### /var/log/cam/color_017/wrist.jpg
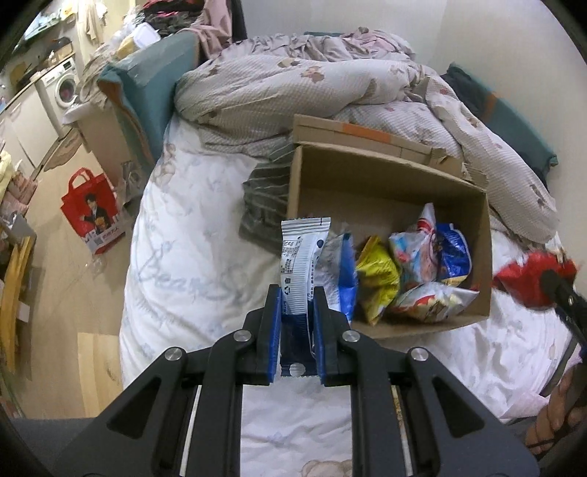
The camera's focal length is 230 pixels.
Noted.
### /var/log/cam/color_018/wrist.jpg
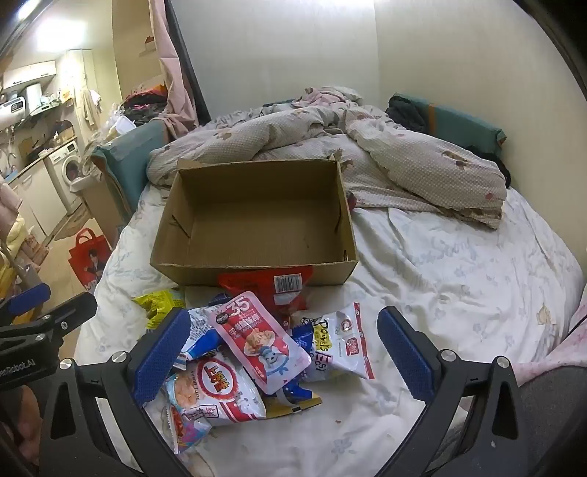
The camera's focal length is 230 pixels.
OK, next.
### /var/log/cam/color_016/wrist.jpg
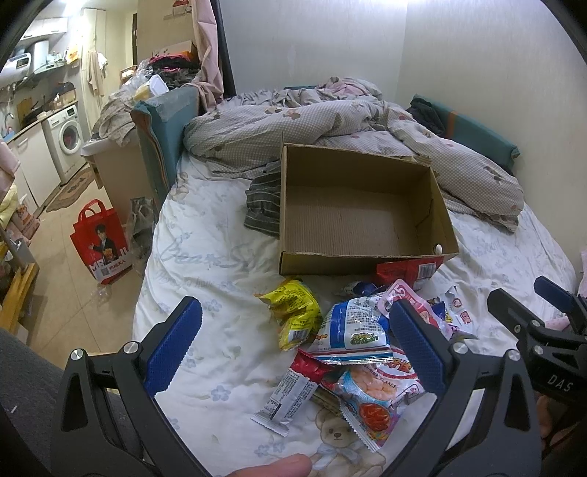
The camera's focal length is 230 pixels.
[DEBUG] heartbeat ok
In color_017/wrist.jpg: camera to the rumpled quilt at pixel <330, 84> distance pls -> approx. 359 millimetres
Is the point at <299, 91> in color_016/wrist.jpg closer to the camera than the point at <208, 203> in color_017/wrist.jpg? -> no
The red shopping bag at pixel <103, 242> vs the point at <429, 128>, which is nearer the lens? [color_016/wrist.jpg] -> the red shopping bag at pixel <103, 242>
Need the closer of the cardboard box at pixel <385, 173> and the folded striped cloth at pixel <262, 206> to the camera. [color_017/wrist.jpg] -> the cardboard box
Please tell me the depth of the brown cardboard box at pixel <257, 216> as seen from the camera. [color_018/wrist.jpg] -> approx. 423 millimetres
